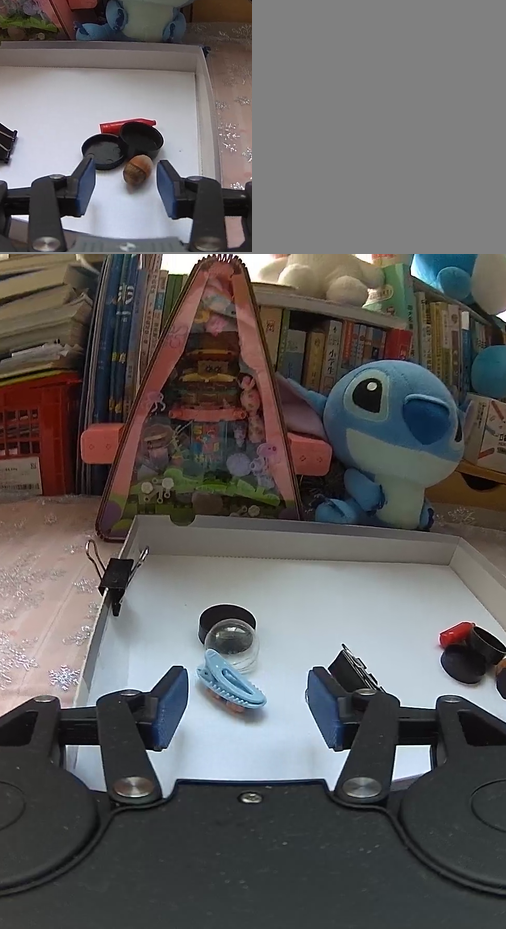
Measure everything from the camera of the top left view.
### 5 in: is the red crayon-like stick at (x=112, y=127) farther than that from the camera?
Yes

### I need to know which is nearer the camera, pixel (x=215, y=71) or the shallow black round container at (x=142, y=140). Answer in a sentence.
The nearer to the camera, of pixel (x=215, y=71) and the shallow black round container at (x=142, y=140), is the shallow black round container at (x=142, y=140).

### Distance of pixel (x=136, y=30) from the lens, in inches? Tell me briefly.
The depth of pixel (x=136, y=30) is 11.9 in.

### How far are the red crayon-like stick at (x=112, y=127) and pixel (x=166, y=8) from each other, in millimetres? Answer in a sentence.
A string stretched from the red crayon-like stick at (x=112, y=127) to pixel (x=166, y=8) would measure 160 mm.

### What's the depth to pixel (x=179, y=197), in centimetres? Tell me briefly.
The camera is separated from pixel (x=179, y=197) by 9.5 cm.

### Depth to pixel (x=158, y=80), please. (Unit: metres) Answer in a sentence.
In this image, the depth of pixel (x=158, y=80) is roughly 0.293 m.

